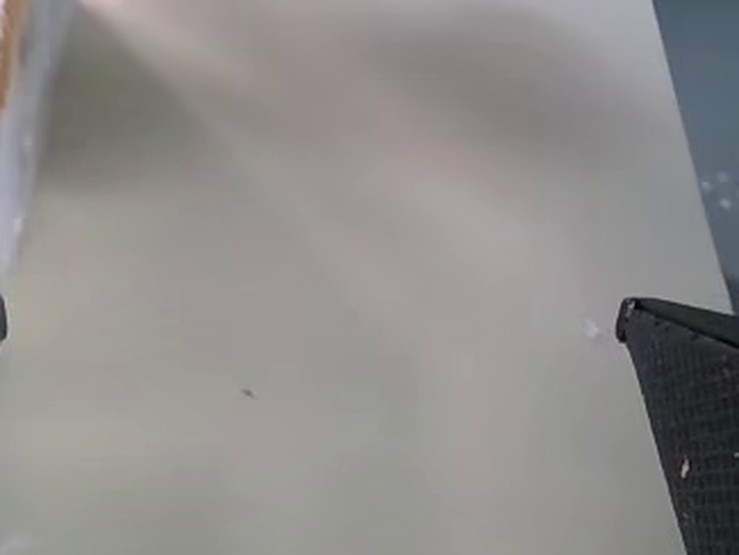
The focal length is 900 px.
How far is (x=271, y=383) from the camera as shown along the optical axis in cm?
23.7

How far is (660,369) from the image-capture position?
10.0 cm

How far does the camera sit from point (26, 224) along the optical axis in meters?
0.245

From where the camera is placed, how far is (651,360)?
0.333 feet

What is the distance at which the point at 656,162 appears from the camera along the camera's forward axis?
336 millimetres
